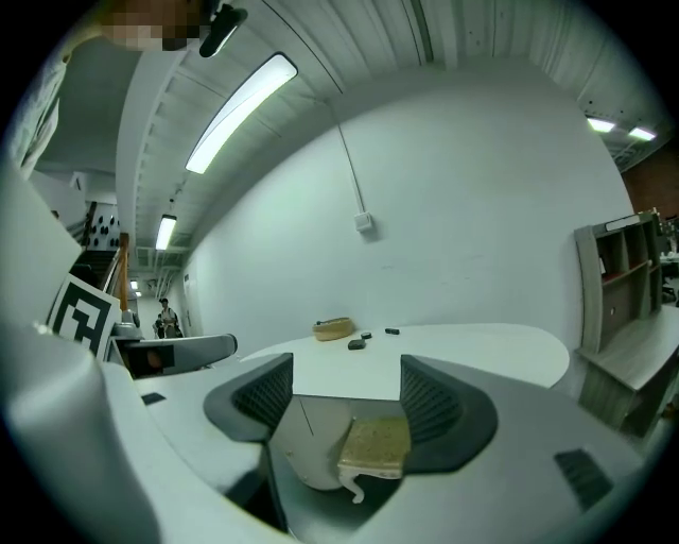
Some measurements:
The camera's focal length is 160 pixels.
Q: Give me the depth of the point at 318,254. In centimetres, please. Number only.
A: 105.3
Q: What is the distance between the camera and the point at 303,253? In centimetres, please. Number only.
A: 111.0
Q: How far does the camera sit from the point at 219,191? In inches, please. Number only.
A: 71.9
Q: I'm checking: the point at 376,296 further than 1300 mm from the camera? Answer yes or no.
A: No
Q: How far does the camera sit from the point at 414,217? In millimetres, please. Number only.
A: 783
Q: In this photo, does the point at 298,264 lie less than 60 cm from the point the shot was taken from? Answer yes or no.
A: No
